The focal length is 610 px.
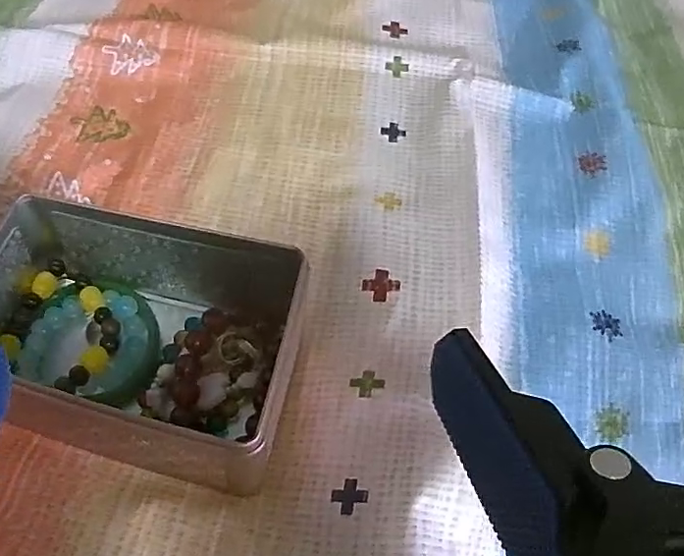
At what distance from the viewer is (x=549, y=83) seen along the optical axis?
416mm

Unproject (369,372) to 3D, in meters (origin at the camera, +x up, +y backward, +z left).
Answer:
(-0.046, -0.292, -0.014)

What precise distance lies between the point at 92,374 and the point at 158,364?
34 mm

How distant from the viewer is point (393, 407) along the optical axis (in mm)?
277

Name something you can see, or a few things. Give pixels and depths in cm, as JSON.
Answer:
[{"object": "striped cloth", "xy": [576, 154], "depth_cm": 39.0}, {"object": "metal tin", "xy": [132, 433], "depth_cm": 21.5}]

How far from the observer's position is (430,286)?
0.322 m

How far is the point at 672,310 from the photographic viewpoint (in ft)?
1.110

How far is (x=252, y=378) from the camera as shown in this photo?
11.21 inches

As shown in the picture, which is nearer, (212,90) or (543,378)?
(543,378)

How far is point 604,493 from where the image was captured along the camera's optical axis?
78 mm

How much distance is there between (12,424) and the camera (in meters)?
0.261

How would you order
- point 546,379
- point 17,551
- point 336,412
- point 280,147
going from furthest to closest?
point 280,147
point 546,379
point 336,412
point 17,551

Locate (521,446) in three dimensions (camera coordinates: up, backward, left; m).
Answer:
(-0.026, -0.089, -0.028)

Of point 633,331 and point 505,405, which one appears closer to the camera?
point 505,405

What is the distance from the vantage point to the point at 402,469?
258mm

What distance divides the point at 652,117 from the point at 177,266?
373mm

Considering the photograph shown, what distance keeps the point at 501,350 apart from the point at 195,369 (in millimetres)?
156

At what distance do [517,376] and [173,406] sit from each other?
173 mm
